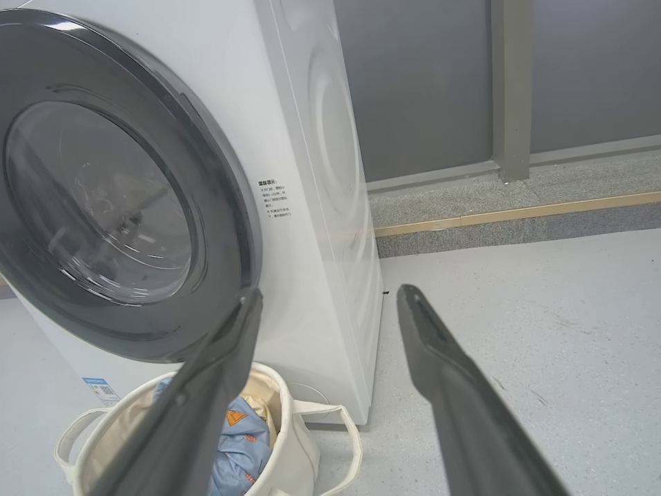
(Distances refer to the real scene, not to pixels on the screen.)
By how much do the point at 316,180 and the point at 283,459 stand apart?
13.75 inches

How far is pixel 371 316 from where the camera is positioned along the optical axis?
0.744 metres

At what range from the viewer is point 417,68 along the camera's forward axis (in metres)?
1.157

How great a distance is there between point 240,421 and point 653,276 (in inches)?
39.67

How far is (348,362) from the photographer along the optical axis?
0.534m

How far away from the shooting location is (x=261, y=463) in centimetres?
46.3

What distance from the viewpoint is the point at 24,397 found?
3.159 feet

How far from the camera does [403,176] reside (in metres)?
1.337

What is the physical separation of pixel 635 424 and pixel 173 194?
2.656 feet

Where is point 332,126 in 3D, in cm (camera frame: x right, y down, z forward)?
(0.2, -20.2, 56.4)

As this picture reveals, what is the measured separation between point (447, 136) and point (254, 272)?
1.068 meters

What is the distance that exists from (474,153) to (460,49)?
0.359 meters

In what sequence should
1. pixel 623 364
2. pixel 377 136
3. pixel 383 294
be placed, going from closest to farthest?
pixel 623 364 → pixel 383 294 → pixel 377 136

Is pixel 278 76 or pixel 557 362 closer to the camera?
pixel 278 76

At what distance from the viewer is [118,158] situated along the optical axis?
462mm

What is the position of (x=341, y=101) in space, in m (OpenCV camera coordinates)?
(0.021, -0.284, 0.657)

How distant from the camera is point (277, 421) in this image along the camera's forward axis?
545 millimetres

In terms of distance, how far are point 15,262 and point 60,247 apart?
0.066m

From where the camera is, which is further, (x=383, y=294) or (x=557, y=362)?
(x=383, y=294)

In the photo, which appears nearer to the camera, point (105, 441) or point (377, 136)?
point (105, 441)

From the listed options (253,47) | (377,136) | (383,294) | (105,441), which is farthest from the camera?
(377,136)

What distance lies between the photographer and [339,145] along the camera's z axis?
0.602 meters

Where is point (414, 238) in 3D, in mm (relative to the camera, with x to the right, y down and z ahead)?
(272, -33, 1112)
